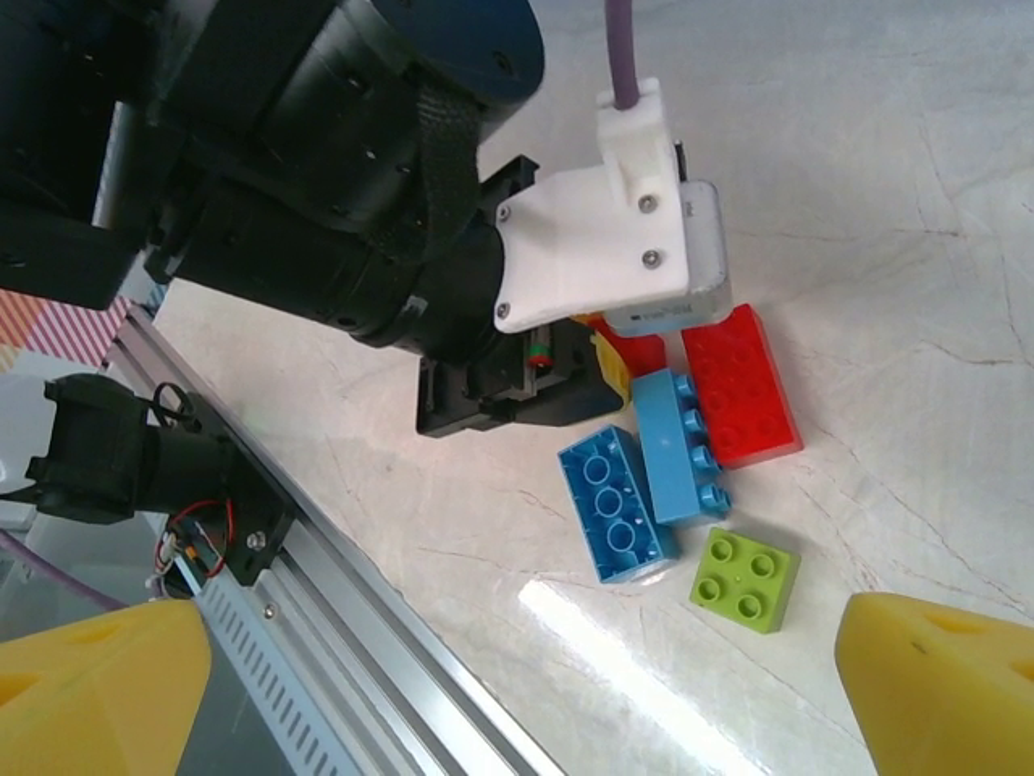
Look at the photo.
Q: Jaw opening for the lime-green plastic brick at pixel (745, 577)? Tell me briefly.
A: 33 millimetres, roughly.
Q: Give me the longest visible dimension of the larger blue brick at pixel (605, 472). Tell me briefly.
A: Looks like 64 millimetres.
Q: Distance, the lime-green plastic brick at pixel (745, 577) to the larger blue brick at pixel (605, 472)? Answer in a sentence.
A: That's roughly 78 millimetres.
Q: depth of the larger blue brick at pixel (605, 472)
Answer in a sentence.
A: It's roughly 296 millimetres from the lens.
